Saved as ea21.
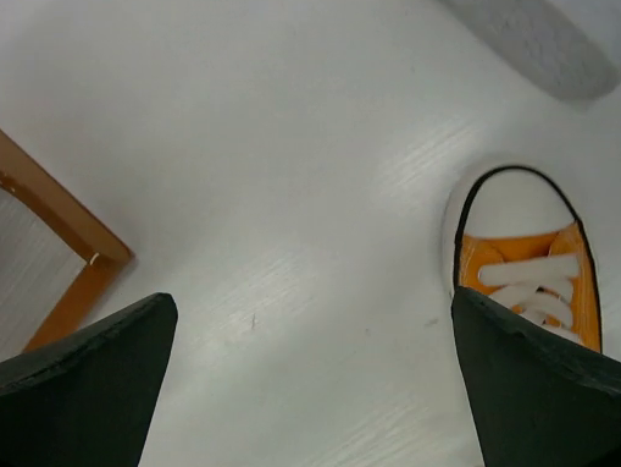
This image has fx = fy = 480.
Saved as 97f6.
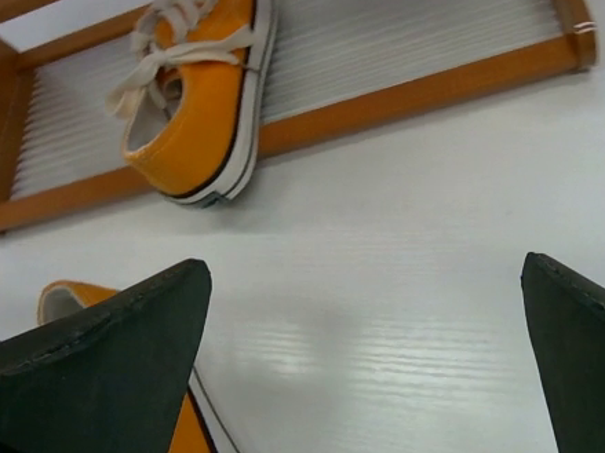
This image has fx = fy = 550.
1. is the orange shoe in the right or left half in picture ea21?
right
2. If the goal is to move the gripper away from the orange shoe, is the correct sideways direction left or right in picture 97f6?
right
